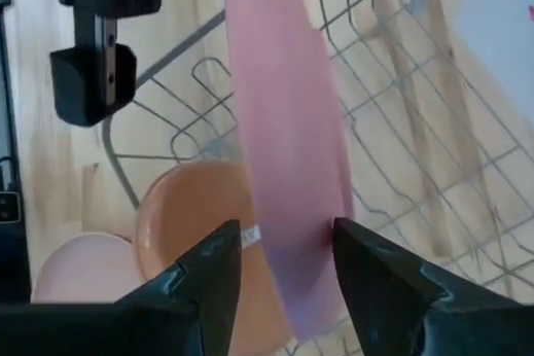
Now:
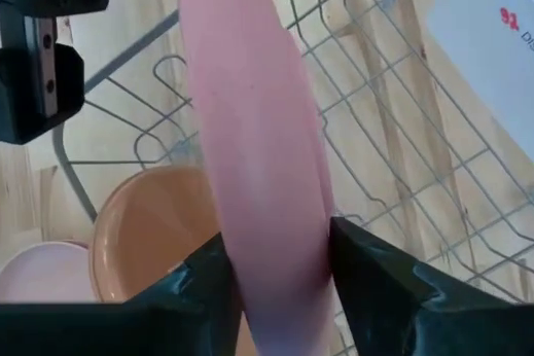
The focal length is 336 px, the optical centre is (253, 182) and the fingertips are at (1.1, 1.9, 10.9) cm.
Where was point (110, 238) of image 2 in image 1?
[152, 226]
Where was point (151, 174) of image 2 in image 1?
[188, 168]
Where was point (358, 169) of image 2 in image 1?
[386, 165]
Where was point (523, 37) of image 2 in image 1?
out of view
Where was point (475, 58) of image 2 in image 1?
[504, 55]
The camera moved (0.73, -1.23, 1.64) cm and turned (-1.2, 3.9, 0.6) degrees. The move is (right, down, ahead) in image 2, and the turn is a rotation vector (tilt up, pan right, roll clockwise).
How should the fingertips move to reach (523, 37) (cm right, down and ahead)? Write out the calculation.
Same point in image 1: out of view, so can't triangulate
Depth by eye: about 21.5 cm
Right of the camera: about 17.5 cm
Down from the camera: about -9.4 cm
From the fingertips = (right, down, depth) - fingertips = (17.5, -9.4, 21.5) - (1.1, 1.9, 10.9) = (16.4, -11.3, 10.6) cm
Is that point where the fingertips would close? no
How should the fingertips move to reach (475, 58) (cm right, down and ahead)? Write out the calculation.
Same point in image 1: (504, 55)
Lens distortion: small
With the camera's turn undone = (504, 55) rotated by (1.2, -3.9, -0.6) degrees = (471, 51)
Parallax in y = 51 - 58 = -7 px, too small to triangulate
Depth by eye: about 26.5 cm
Right of the camera: about 17.8 cm
Down from the camera: about -10.0 cm
From the fingertips = (right, down, depth) - fingertips = (17.8, -10.0, 26.5) - (1.1, 1.9, 10.9) = (16.7, -11.9, 15.6) cm
Is that point where the fingertips would close? no
